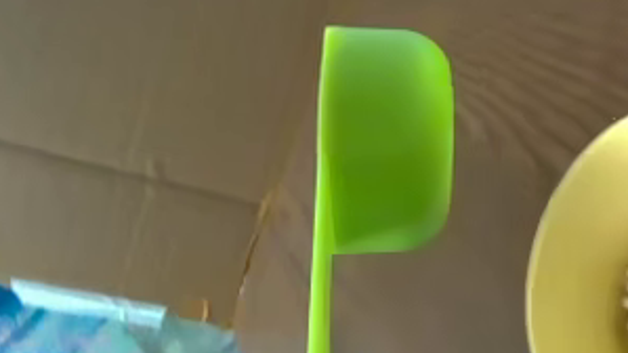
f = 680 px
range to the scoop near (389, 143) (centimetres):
11.7
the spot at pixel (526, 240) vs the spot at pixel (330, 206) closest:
spot at pixel (330, 206)
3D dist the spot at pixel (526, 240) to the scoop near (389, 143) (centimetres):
32.8
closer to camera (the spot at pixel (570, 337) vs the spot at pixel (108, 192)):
spot at pixel (570, 337)
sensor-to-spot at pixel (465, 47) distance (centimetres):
56.0
